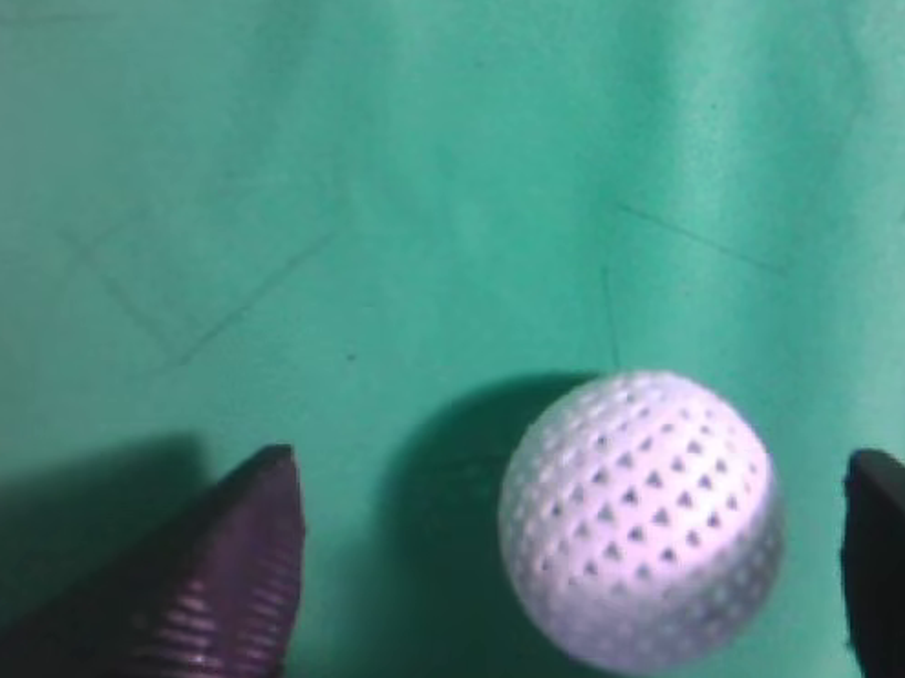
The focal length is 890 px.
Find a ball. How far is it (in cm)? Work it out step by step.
Position in the image: (642, 519)
Edges: (605, 379), (677, 666)
Size in pixels = √((677 − 605)² + (666 − 379)²) = 296 px
True size ≈ 3.8 cm
Depth = focal length × true size / size in pixels = 890 × 3.8 / 296 = 11.4 cm
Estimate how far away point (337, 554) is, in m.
0.11
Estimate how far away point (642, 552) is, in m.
0.11
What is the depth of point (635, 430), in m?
0.12
